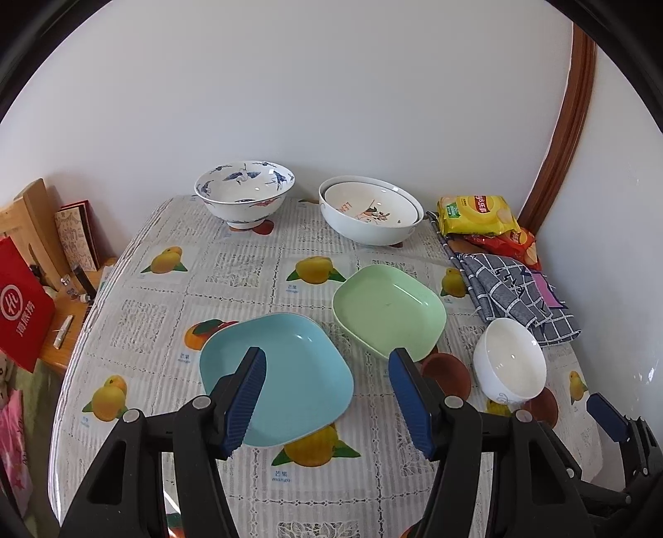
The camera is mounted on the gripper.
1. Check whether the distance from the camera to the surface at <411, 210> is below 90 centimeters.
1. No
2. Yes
2
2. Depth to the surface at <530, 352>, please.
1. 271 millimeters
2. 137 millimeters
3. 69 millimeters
1
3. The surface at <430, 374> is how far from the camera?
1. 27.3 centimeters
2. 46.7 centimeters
1
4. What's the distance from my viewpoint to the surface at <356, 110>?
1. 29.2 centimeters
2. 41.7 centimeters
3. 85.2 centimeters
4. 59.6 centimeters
2
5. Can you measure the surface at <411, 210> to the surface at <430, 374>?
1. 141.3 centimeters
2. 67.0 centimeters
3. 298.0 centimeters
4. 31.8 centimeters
4
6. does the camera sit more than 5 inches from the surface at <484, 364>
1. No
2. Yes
2
